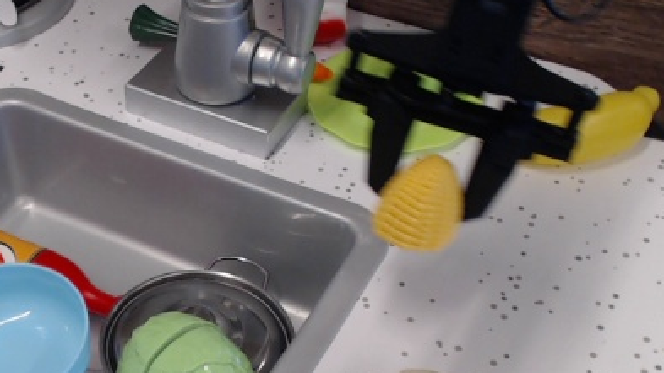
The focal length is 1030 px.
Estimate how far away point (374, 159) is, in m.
0.432
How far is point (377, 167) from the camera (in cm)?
43.4
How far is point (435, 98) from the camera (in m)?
0.420
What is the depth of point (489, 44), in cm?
38.8
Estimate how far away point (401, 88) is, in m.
0.415
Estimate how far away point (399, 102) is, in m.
0.412
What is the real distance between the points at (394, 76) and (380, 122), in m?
0.019
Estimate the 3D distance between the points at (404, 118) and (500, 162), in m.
0.043
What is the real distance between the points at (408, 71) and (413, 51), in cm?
1.1
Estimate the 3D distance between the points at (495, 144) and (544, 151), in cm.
2.2
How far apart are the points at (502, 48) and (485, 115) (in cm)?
3.6
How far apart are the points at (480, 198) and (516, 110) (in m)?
0.040
